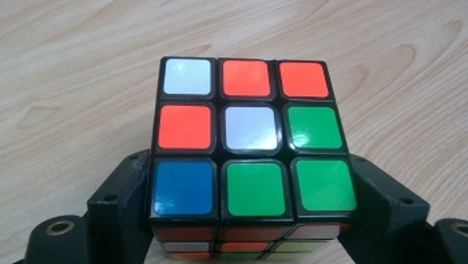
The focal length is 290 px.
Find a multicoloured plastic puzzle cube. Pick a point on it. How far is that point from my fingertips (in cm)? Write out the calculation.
Where the fingertips would meet: at (241, 180), depth ≈ 11.4 cm
Multicoloured plastic puzzle cube: at (253, 200), depth ≈ 7.2 cm
Forward = object depth - fingertip depth = 7.2 - 11.4 = -4.2 cm
Right of the fingertips ≈ -0.1 cm
Down from the fingertips ≈ 0.2 cm
Straight-line distance = √(forward² + right² + down²) = √((-4.2)² + (-0.1)² + 0.2²) = 4.2 cm
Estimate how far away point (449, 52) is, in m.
0.185
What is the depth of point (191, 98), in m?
0.083
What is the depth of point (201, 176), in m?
0.074
